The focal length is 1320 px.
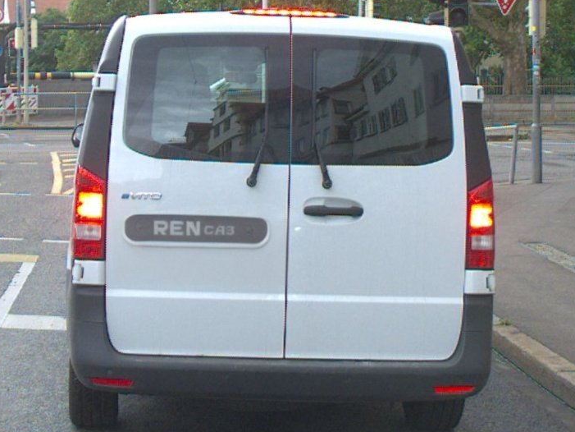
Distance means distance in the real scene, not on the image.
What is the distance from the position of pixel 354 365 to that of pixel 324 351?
14 centimetres

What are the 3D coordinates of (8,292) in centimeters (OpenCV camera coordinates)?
(-212, 55, 1004)

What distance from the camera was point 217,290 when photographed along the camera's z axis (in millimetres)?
5479

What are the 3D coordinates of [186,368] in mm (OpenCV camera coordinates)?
(-411, 586, 5422)

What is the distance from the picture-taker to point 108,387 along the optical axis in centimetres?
537

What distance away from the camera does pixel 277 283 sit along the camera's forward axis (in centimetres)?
548

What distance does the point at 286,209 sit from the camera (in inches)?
215

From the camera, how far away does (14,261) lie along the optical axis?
11.6 m

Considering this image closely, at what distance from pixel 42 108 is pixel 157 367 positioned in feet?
141

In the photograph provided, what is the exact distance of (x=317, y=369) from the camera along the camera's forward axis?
5.45 meters

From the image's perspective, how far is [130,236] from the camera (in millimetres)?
5406

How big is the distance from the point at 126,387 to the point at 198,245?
629 mm

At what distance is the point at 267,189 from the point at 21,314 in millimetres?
4306

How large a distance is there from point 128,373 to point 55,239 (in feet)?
27.1

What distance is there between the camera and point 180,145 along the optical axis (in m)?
5.46

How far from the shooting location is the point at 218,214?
545cm

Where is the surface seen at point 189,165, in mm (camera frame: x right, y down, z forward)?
(-404, -197, 5425)
